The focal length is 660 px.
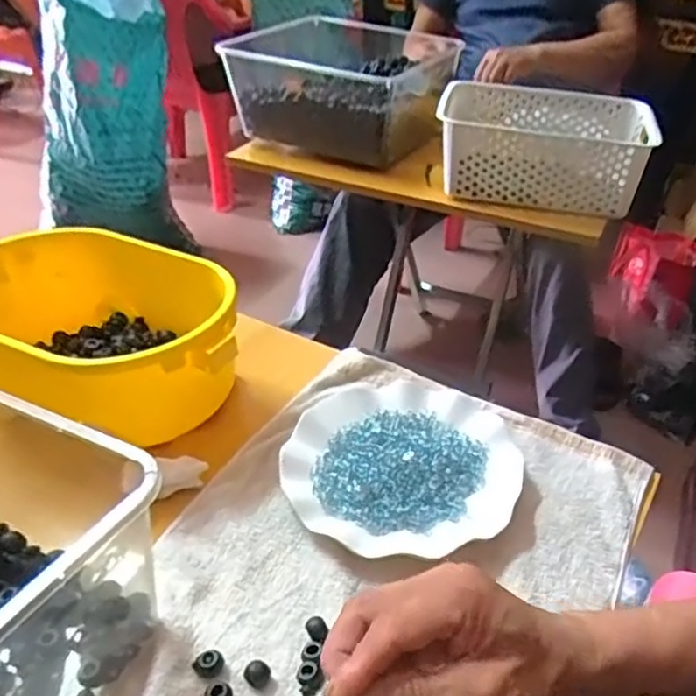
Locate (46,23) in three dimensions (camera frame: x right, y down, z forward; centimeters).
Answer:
(-58.5, -63.6, 152.6)

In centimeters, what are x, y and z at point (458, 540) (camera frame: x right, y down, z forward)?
(8.1, 14.1, 45.9)

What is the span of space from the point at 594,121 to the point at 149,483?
95.5 centimetres

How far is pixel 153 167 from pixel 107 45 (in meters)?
0.25

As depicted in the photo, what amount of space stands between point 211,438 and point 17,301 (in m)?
0.21

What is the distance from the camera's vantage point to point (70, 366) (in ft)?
1.60

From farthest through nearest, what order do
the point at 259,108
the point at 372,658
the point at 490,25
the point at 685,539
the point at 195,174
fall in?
the point at 195,174, the point at 490,25, the point at 259,108, the point at 685,539, the point at 372,658

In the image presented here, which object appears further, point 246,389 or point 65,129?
point 65,129

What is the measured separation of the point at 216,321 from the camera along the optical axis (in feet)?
1.74

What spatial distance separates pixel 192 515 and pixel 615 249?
1314 millimetres

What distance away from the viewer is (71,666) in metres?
0.39

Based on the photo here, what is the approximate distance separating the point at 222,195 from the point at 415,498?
1910 mm

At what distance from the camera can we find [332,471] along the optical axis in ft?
1.66

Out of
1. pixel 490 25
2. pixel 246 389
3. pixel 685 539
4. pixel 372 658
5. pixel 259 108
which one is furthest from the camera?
pixel 490 25

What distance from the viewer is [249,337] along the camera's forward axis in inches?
27.71

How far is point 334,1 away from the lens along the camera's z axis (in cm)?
173.2

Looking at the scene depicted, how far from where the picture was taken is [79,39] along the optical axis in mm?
1492

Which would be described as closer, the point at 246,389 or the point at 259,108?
the point at 246,389

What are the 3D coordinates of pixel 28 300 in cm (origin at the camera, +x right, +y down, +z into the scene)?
(-28.0, -3.6, 65.3)

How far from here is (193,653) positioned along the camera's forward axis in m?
0.40

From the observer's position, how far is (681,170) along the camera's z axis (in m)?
1.61

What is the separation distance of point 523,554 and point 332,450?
0.562 ft
